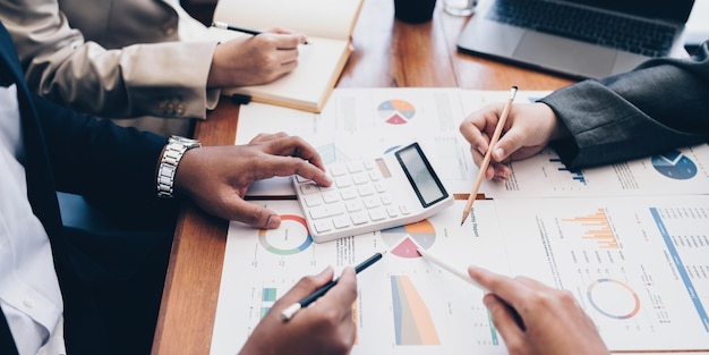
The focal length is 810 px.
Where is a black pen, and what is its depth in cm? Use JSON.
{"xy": [325, 289], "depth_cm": 85.3}
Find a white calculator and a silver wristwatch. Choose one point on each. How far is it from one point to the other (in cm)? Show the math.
White calculator: at (373, 194), depth ≈ 96.9 cm
Silver wristwatch: at (172, 163), depth ≈ 99.2 cm
Difference in the image plane ≈ 24.7 cm
Depth difference = 99.2 - 96.9 = 2.3 cm
Straight-line distance = √(difference in the image plane² + depth difference²) = √(24.7² + 2.3²) = 24.8 cm
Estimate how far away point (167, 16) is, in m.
1.200
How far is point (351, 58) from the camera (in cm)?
120.6
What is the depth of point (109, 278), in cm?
106.6
